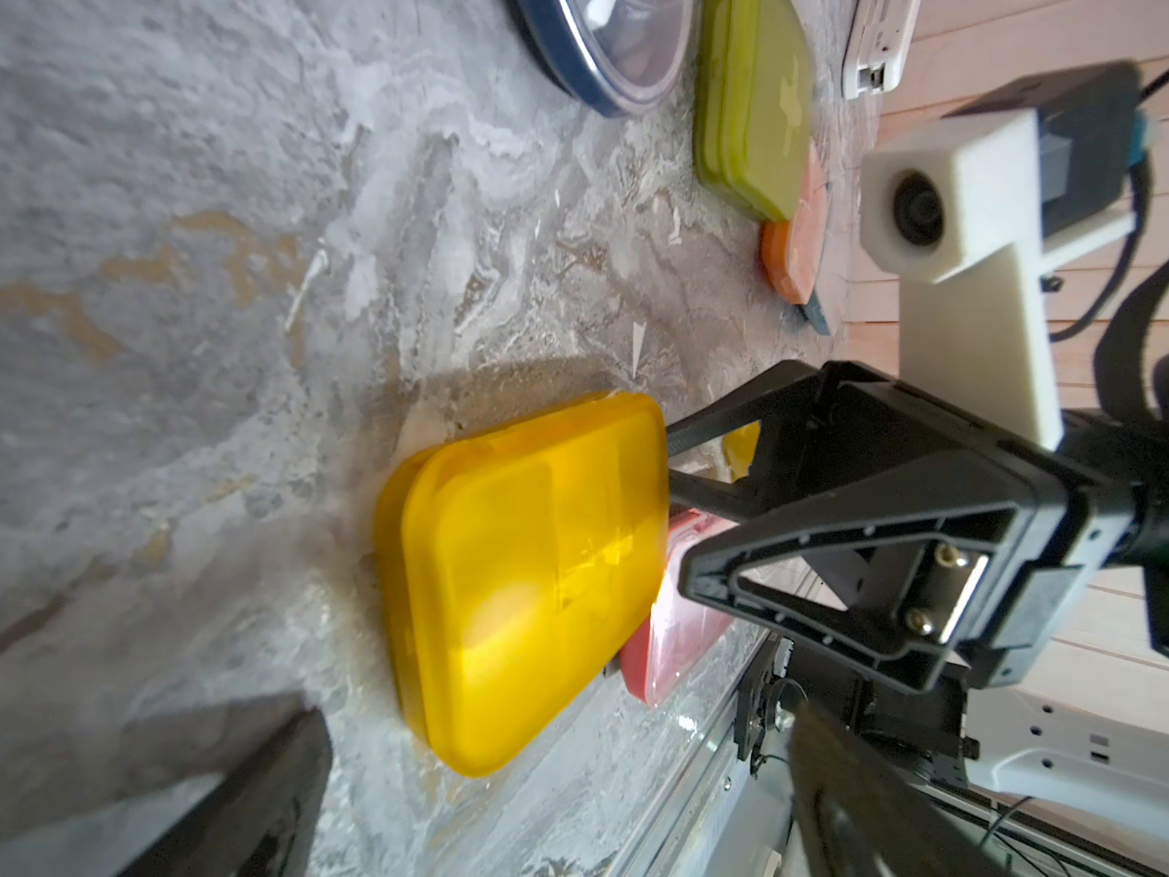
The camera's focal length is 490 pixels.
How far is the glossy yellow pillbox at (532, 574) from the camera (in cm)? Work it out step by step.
Physical span ≈ 7.0 cm
Edges: (511, 423), (552, 718)
Apparent span = √((552 - 511)² + (718 - 423)²) = 298 px
Distance = focal length × physical span / apparent span = 490 × 7.0 / 298 = 11.5 cm
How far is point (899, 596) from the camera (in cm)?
13.0
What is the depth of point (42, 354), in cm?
6.0
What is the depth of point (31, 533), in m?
0.06
